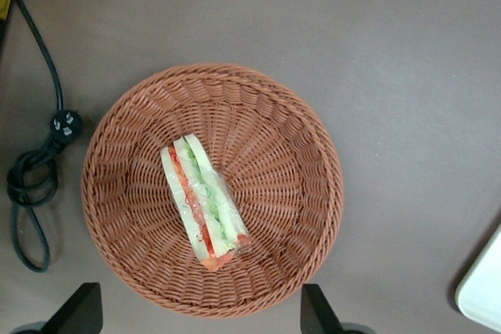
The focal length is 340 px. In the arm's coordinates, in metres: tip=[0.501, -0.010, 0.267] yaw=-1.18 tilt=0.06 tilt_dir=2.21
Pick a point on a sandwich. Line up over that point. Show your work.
Sandwich: at (202, 211)
Going straight down, the gripper lands at: (226, 200)
Offset right in the picture: about -0.023 m
Offset up in the picture: about -0.009 m
Picture right, in the arm's axes = (cos(yaw), sin(yaw)) = (cos(-1.18), sin(-1.18)) = (0.381, -0.925)
Picture up, in the arm's axes = (-sin(yaw), cos(yaw)) = (0.925, 0.381)
Move = offset right * picture right + offset up * picture up = -0.023 * (0.381, -0.925) + (-0.009) * (0.925, 0.381) = (-0.017, 0.018) m
Goal = tip + move = (0.501, -0.010) + (-0.017, 0.018) = (0.484, 0.008) m
Length of the move = sqrt((-0.017)^2 + 0.018^2) = 0.025 m
Lined up before moving (within 0.02 m)? 0.025 >= 0.02, so no
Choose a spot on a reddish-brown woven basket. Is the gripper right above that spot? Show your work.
Reddish-brown woven basket: at (279, 140)
Going straight down, the gripper lands at: (226, 200)
Offset right in the picture: about 0.059 m
Offset up in the picture: about 0.054 m
Picture right, in the arm's axes = (cos(yaw), sin(yaw)) = (cos(-1.18), sin(-1.18)) = (0.381, -0.925)
Picture up, in the arm's axes = (-sin(yaw), cos(yaw)) = (0.925, 0.381)
Move = offset right * picture right + offset up * picture up = 0.059 * (0.381, -0.925) + 0.054 * (0.925, 0.381) = (0.072, -0.034) m
Goal = tip + move = (0.501, -0.010) + (0.072, -0.034) = (0.573, -0.044) m
Length of the move = sqrt(0.072^2 + (-0.034)^2) = 0.080 m
Lined up (within 0.02 m)? 0.080 >= 0.02, so no
